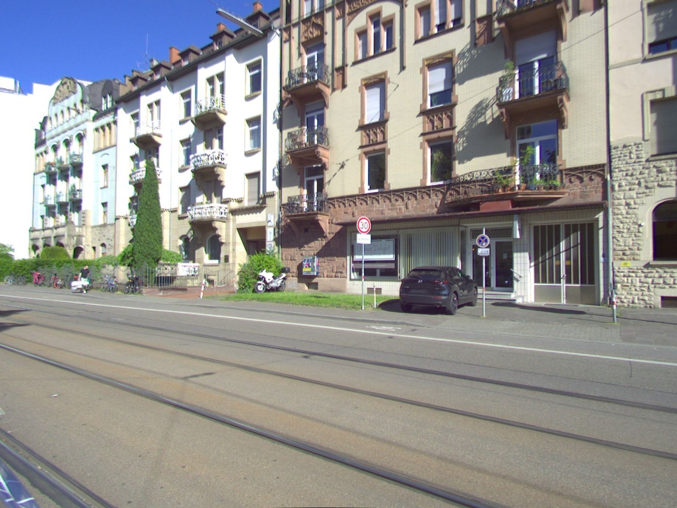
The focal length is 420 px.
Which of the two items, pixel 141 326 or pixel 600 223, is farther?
pixel 600 223

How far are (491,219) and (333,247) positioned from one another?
8.32m

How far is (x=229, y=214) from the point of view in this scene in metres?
27.3

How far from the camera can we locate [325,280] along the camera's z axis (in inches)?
901

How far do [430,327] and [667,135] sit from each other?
10876 millimetres

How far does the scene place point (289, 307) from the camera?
16.2 m

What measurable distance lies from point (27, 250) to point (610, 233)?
6211cm

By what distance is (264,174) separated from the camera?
26.0m

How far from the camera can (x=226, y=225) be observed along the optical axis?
2740 cm

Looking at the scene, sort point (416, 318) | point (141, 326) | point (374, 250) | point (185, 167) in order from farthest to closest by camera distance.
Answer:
point (185, 167), point (374, 250), point (416, 318), point (141, 326)

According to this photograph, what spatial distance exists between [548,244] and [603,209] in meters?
2.22

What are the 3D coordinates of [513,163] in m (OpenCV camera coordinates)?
(6.80, -3.43, 16.60)

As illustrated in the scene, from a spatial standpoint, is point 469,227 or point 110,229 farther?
point 110,229

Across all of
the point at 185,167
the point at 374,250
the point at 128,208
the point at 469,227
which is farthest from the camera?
the point at 128,208

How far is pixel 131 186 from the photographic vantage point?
35.6 m

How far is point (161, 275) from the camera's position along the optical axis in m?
27.9

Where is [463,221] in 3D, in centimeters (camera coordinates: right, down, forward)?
(542, -139, 1857)

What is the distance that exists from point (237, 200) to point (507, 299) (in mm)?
17803

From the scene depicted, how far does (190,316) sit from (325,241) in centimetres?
1078

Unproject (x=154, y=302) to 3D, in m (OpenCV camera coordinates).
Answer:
(-8.86, 2.24, 20.01)

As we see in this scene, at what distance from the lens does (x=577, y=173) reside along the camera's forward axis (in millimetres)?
16125

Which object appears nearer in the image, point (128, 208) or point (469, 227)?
point (469, 227)

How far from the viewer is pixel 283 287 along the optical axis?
77.4ft
